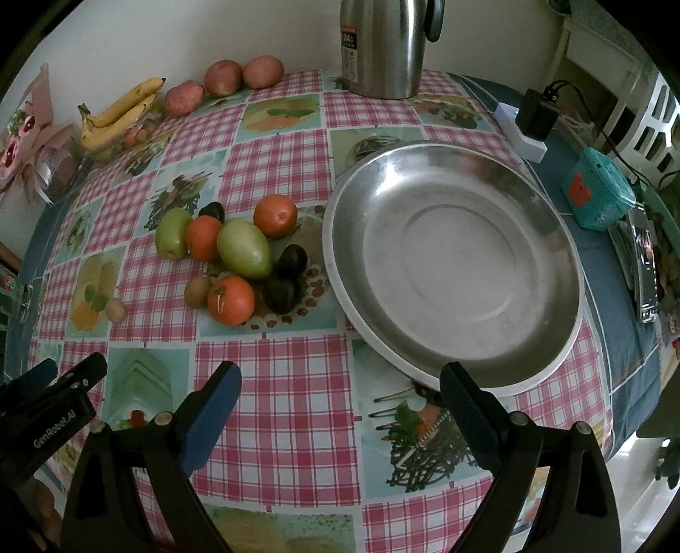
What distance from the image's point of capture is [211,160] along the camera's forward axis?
0.272m

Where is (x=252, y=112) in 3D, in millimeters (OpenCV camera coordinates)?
(-129, -267, 305)

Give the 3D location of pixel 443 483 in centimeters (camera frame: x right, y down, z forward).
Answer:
(7.1, 12.9, 13.2)

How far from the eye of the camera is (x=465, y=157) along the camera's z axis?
21.7 cm

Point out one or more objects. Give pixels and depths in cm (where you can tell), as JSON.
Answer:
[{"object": "empty steel dish", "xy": [451, 264], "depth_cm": 20.3}, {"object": "charger", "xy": [534, 121]}, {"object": "teal box", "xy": [599, 194]}, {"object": "steel thermos jug", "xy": [385, 45]}]

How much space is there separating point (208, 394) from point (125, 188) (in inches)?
15.50

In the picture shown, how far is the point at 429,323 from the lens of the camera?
185mm

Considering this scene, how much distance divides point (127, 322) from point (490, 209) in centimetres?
38.1

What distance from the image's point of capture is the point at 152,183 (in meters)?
0.269

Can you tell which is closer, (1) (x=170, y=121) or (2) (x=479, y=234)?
(2) (x=479, y=234)

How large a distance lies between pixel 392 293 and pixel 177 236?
0.188 m

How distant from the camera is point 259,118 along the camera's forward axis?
297 mm

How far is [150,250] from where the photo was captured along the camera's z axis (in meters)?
0.227

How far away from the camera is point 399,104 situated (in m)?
0.298

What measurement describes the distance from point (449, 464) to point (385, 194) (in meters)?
0.227

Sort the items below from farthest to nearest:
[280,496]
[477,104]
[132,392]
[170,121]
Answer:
[170,121]
[477,104]
[132,392]
[280,496]

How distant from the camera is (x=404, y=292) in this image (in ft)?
0.638
